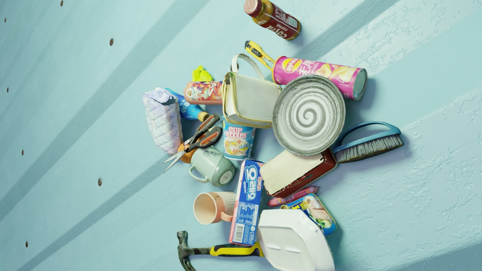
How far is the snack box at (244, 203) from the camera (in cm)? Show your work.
Opposite edges: (254, 160), (241, 245)
Actual size ~ 21.3 cm
Size in pixels = sqrt((254 - 241)**2 + (245 - 160)**2) = 86 px
Focal length ~ 350 px
Depth = focal length * actual size / size in pixels = 350 * 21.3 / 86 = 86.7 cm
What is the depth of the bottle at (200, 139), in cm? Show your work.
Opposite edges: (180, 159), (221, 127)
Actual size ~ 15.5 cm
Size in pixels = sqrt((221 - 180)**2 + (159 - 127)**2) = 52 px
Depth = focal length * actual size / size in pixels = 350 * 15.5 / 52 = 104.3 cm
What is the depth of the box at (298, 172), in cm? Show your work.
Opposite edges: (263, 185), (329, 148)
Actual size ~ 17.5 cm
Size in pixels = sqrt((329 - 263)**2 + (185 - 148)**2) = 76 px
Depth = focal length * actual size / size in pixels = 350 * 17.5 / 76 = 80.6 cm
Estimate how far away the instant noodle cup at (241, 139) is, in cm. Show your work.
Opposite edges: (223, 118), (249, 157)
Actual size ~ 12.6 cm
Size in pixels = sqrt((249 - 223)**2 + (157 - 118)**2) = 47 px
Depth = focal length * actual size / size in pixels = 350 * 12.6 / 47 = 93.8 cm
